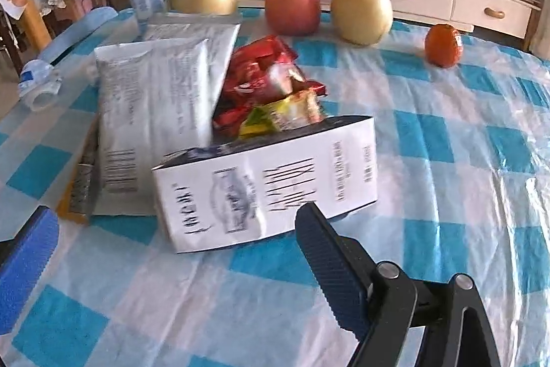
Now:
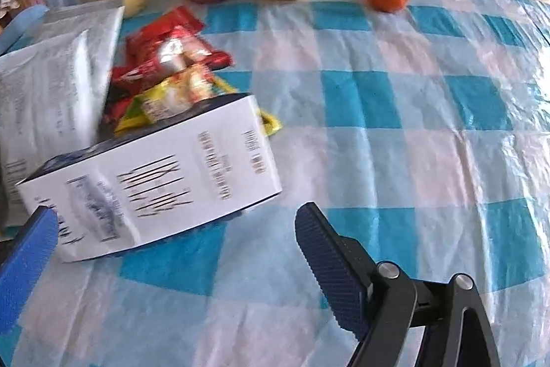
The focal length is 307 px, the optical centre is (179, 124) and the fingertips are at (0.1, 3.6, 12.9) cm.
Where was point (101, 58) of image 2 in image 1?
[217, 68]
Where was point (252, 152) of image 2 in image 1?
[366, 164]
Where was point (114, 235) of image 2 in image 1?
[242, 226]
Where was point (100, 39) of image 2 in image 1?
[216, 50]
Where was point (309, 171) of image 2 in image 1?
[388, 189]
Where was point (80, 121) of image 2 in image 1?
[201, 122]
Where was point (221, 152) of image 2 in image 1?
[346, 160]
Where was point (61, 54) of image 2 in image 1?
[183, 55]
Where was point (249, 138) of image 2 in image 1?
[367, 152]
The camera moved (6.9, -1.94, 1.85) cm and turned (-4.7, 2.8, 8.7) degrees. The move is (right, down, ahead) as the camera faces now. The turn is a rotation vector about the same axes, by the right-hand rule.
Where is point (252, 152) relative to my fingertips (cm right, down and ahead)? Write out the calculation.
Same point in image 1: (366, 164)
Lens distortion: too large to triangulate
Depth ≈ 14.4 cm
Right of the camera = (x - centre x) × depth / focal length = (252 - 179) × 14.4 / 307 = 3.4 cm
Down from the camera = (y - centre y) × depth / focal length = (152 - 124) × 14.4 / 307 = 1.3 cm
Offset = (right, down, depth) - fingertips = (3.4, 1.3, 14.4) - (0.1, 3.6, 12.9) = (3.3, -2.3, 1.5) cm
If I closed now, would that point be between the fingertips? no
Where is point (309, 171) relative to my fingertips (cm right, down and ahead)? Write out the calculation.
Same point in image 1: (388, 189)
Lens distortion: too large to triangulate
Depth ≈ 17.1 cm
Right of the camera ≈ 7.8 cm
Down from the camera ≈ 2.9 cm
Offset = (right, down, depth) - fingertips = (7.8, 2.9, 17.1) - (0.1, 3.6, 12.9) = (7.7, -0.7, 4.2) cm
If I closed now, would that point be between the fingertips? no
